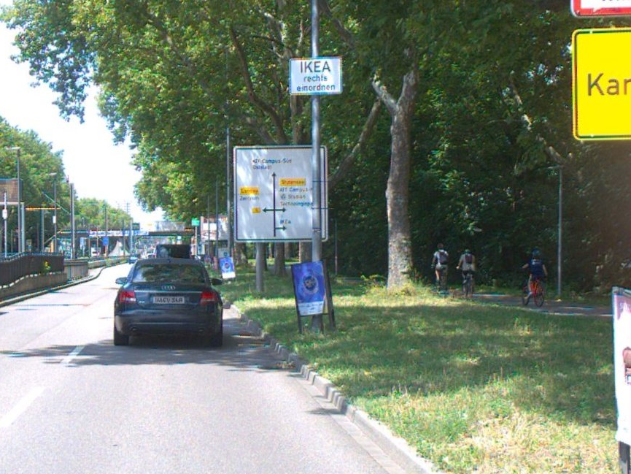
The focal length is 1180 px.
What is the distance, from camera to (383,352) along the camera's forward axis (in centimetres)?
1652

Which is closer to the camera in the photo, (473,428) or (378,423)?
(473,428)

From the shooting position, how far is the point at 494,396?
1210cm

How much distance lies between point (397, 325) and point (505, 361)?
297 inches

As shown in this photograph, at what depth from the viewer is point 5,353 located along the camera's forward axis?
61.2 ft

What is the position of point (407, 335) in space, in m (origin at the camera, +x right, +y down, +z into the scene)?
(1.46, 1.51, 19.20)

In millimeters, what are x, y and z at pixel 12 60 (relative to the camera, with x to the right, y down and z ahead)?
(-12682, -7054, 48567)

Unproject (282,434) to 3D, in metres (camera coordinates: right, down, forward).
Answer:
(-0.30, 1.70, 10.63)

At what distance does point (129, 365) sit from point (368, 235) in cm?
6180

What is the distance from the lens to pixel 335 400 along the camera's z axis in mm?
12849

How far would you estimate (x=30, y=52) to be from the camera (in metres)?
48.7

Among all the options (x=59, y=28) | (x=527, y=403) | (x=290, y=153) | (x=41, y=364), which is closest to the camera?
(x=527, y=403)

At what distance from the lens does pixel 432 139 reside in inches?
2447

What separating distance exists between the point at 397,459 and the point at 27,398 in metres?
5.34

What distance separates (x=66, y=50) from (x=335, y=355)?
1348 inches

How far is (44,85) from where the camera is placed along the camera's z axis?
49.6m

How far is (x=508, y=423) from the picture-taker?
10253 millimetres

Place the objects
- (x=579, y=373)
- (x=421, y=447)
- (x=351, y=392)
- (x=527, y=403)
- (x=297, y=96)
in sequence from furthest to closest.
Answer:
(x=297, y=96)
(x=579, y=373)
(x=351, y=392)
(x=527, y=403)
(x=421, y=447)

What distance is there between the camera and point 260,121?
180 feet

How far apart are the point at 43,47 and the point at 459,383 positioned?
130 feet

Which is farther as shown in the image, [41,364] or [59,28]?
[59,28]

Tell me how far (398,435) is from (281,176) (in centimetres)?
3208
